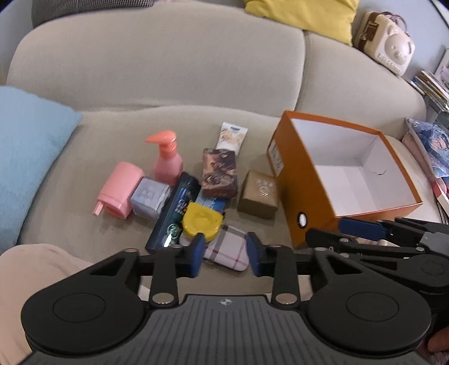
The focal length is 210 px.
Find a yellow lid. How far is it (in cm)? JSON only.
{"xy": [201, 222], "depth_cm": 26.2}
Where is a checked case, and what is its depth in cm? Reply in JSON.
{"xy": [227, 251], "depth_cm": 26.1}
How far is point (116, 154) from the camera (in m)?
0.337
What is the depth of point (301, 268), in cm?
8.6
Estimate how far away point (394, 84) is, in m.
0.559
